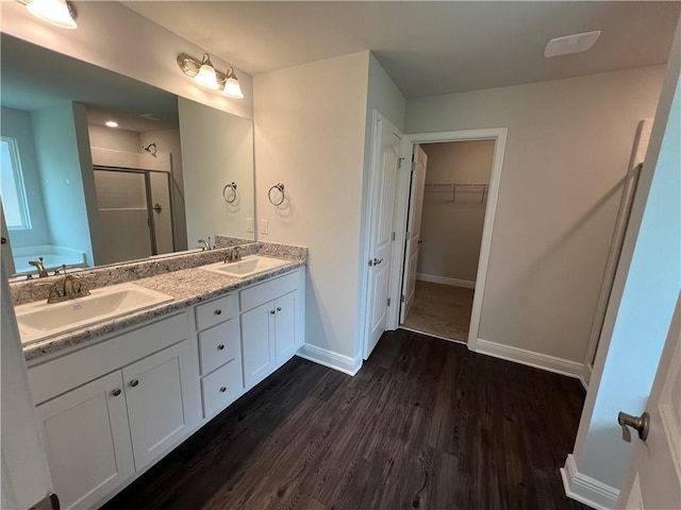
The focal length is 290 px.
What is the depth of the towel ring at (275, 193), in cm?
246.5
